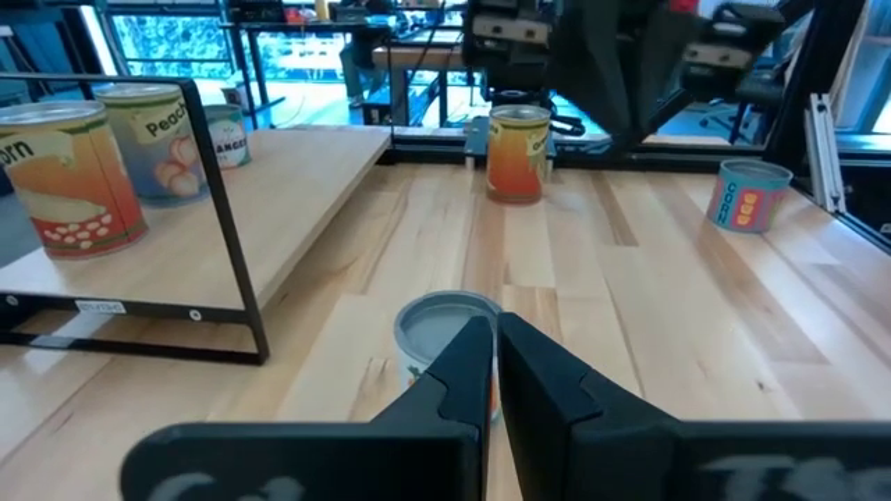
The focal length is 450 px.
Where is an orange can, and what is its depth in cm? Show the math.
Pixel: (518, 153)
Endpoints: (513, 202), (521, 105)
Apparent size = sqrt((521 - 513)**2 + (202 - 105)**2) = 97 px
Actual size ~ 10.7 cm
Distance from the camera = focal length * actual size / apparent size = 450 * 10.7 / 97 = 49.6 cm
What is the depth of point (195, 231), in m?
0.369
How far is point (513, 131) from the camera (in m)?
0.478
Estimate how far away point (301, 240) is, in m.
0.358
